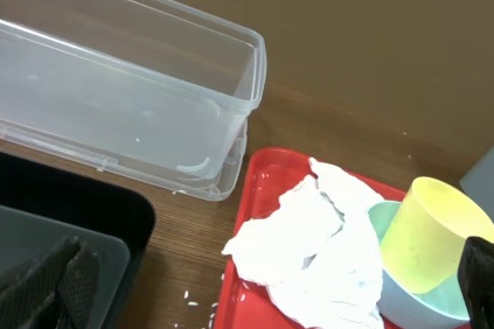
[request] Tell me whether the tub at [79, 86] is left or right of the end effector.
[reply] Left
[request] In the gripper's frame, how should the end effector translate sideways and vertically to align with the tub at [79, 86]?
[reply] Left by 15.8 cm, then down by 3.5 cm
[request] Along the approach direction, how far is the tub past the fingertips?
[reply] Around 21.0 cm
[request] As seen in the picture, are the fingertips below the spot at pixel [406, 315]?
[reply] No
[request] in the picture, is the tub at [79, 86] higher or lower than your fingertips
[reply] Higher
